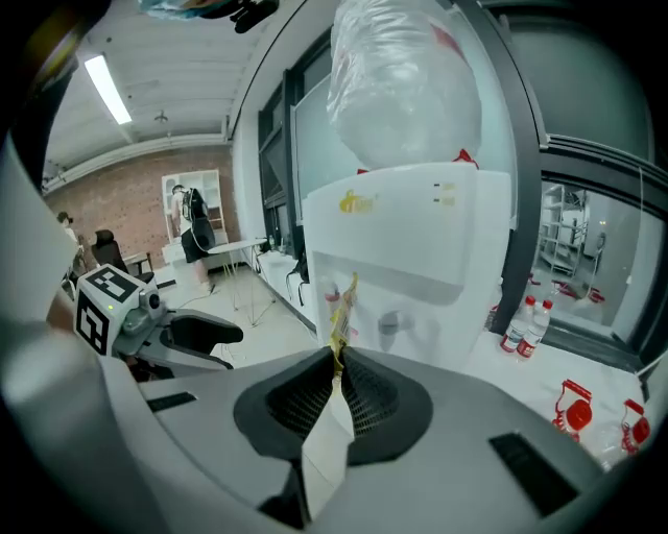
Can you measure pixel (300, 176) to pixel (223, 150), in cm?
Roughly 278.7 centimeters in a straight line.
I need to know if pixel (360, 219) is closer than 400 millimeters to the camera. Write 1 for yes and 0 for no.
1
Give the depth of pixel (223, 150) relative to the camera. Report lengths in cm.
The camera is 247.6 centimeters from pixel (223, 150).
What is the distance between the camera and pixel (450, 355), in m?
The camera is 0.155 meters from pixel (450, 355).
